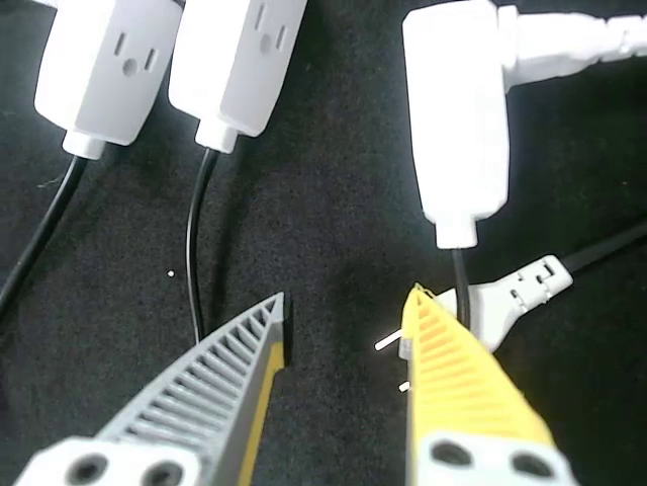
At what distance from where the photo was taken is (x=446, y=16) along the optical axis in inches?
4.19

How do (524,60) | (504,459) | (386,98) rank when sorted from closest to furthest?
1. (504,459)
2. (524,60)
3. (386,98)

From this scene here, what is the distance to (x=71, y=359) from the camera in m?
0.168

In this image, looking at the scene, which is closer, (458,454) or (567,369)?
(458,454)

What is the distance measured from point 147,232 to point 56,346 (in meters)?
0.057

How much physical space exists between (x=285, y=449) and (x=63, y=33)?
14.4cm

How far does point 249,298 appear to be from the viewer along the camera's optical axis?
0.150 metres

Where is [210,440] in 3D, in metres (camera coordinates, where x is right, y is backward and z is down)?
(-0.018, -0.080, 0.035)

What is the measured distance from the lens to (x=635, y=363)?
12.3 centimetres

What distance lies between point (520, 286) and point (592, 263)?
0.91 inches

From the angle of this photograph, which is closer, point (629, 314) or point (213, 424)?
point (213, 424)

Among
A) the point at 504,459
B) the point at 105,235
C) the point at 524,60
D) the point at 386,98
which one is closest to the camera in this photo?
the point at 504,459

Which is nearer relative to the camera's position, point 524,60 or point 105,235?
point 524,60

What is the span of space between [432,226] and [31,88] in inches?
6.11

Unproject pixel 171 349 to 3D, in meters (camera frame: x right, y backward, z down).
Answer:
(-0.048, -0.158, 0.039)

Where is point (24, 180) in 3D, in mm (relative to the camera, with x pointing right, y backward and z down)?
(-108, -174, -21)

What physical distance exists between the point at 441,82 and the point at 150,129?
0.101 m

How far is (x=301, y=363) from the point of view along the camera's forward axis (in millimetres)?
146

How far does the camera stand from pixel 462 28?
0.106 meters

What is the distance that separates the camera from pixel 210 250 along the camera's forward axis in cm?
15.4

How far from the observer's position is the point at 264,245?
0.489 ft

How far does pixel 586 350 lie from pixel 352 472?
0.077 m

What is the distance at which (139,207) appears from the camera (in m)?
0.161
